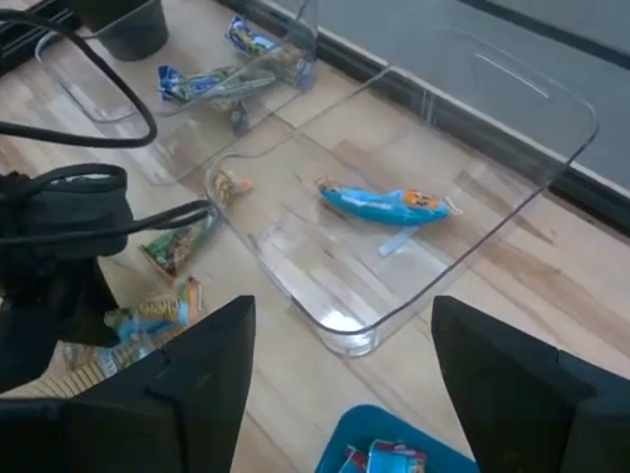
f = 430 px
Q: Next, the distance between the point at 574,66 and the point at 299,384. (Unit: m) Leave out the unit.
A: 1.921
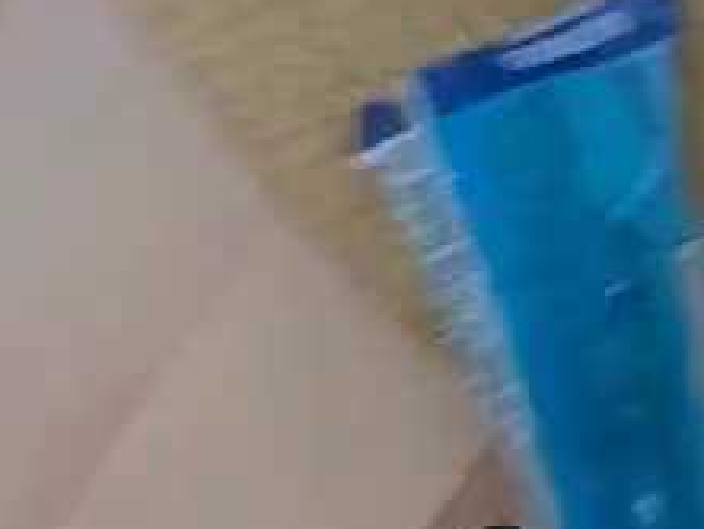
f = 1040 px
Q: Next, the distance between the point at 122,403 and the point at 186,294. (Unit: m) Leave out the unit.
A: 0.020
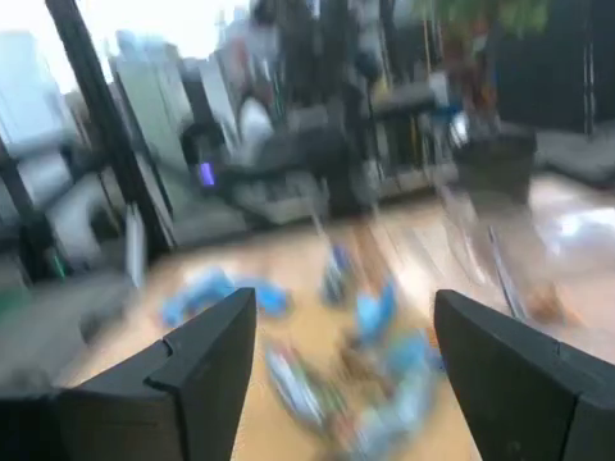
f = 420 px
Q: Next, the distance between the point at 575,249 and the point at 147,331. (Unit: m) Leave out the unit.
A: 0.536
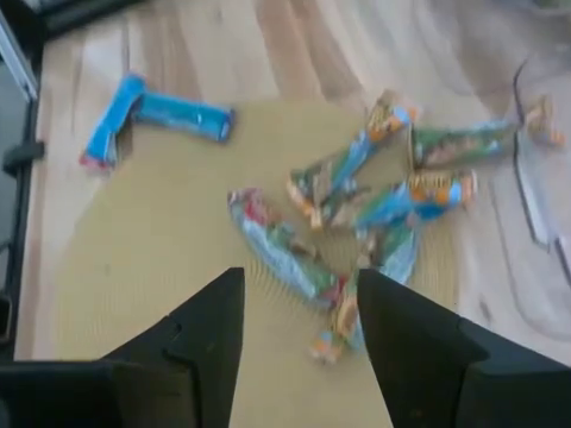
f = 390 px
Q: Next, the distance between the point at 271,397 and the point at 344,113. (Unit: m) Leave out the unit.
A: 0.269
